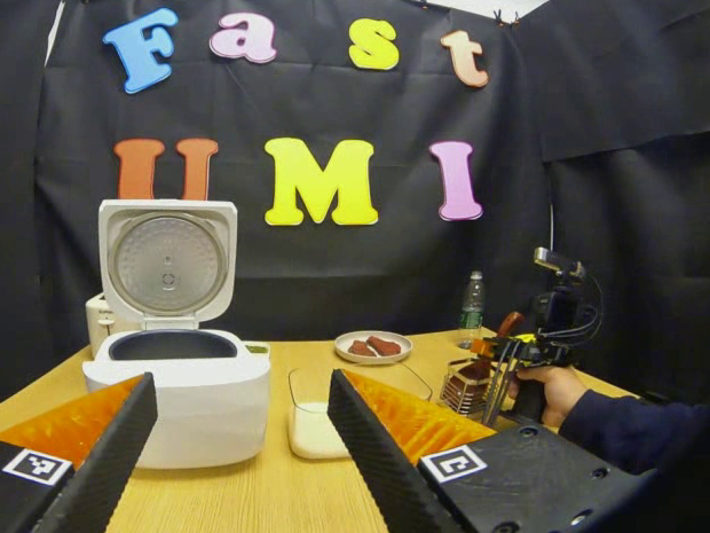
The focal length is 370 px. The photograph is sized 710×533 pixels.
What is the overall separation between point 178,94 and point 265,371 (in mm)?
977

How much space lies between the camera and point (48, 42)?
0.627 metres

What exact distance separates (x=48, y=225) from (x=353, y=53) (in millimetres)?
1175

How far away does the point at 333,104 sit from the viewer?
3.436 ft

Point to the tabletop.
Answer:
[255, 509]

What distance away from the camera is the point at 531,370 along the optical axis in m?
0.431

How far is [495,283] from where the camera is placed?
1.258 metres

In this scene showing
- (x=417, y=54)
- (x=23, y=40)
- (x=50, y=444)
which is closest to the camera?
(x=50, y=444)

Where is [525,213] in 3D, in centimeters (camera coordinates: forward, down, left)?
(125.0, -19.0, -64.9)

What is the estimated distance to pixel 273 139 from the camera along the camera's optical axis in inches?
39.56

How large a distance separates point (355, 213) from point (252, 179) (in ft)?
1.090

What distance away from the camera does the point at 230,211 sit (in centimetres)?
54.7

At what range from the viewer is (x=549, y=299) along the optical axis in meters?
0.444

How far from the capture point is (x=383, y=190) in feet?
3.679

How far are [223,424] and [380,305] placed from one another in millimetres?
826

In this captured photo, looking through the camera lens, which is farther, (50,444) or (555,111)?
(555,111)

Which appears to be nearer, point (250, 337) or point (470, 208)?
point (250, 337)

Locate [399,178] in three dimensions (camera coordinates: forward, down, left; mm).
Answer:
(1132, -310, -150)
